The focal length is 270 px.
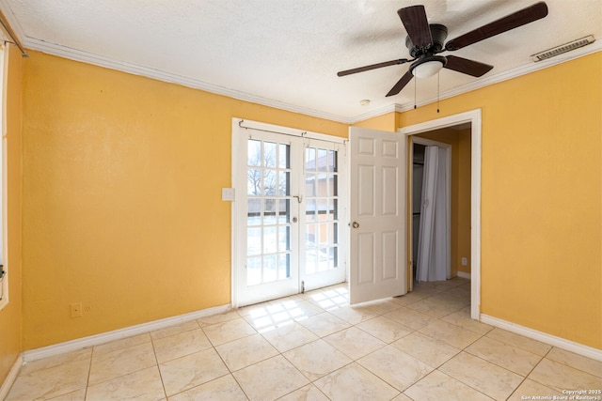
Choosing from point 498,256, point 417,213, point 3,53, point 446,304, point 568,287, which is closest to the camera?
point 3,53

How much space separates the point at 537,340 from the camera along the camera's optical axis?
2.27 m

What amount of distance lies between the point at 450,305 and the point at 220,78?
3.39m

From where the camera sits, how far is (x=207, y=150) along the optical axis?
272cm

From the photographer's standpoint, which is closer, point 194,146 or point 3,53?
point 3,53

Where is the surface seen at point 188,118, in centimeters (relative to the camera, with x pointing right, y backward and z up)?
(-109, -262, 79)

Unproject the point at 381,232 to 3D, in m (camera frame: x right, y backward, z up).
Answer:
(0.93, -3.12, -0.37)

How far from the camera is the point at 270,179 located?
10.3 feet

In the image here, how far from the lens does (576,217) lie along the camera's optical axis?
6.89 ft

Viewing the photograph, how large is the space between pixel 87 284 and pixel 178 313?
0.80m

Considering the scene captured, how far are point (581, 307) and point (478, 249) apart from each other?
79 cm

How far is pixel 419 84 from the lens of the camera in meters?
2.74

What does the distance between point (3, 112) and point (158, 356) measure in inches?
75.4

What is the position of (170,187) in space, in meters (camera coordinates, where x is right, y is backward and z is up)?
(-1.22, -2.53, 0.12)

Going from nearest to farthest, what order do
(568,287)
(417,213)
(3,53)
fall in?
(3,53) → (568,287) → (417,213)

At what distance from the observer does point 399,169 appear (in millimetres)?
3230

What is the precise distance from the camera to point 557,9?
1.64 meters

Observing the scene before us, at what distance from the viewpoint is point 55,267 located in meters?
2.07

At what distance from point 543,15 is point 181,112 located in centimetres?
265

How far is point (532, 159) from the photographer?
231cm

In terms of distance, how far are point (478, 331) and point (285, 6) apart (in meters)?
3.00

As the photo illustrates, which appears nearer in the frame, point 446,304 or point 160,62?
point 160,62

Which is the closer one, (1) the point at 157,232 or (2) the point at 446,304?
(1) the point at 157,232
